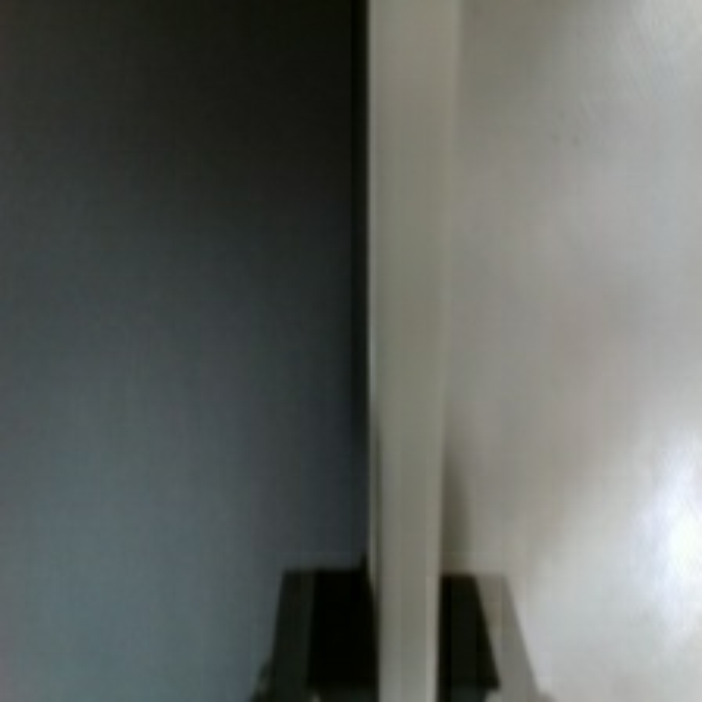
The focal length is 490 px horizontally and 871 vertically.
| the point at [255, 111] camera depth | 9 cm. |
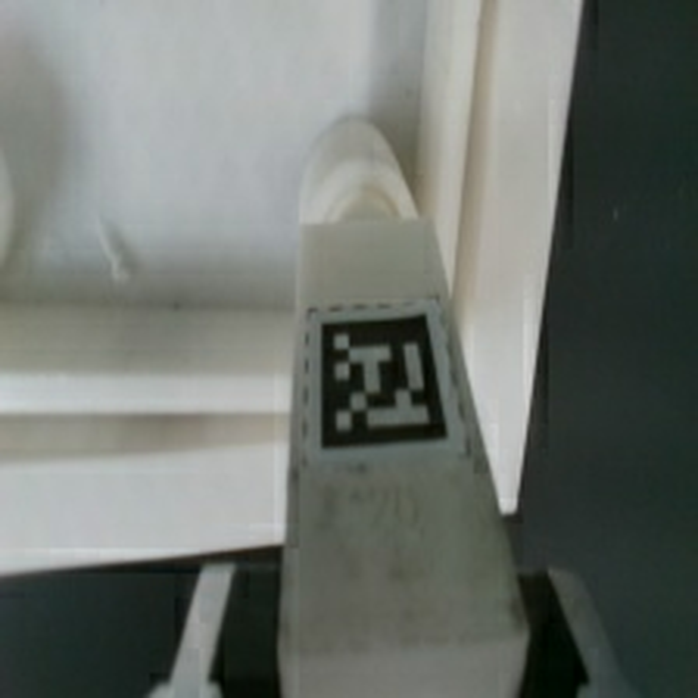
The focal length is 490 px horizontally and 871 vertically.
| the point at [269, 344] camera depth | 15 cm. |
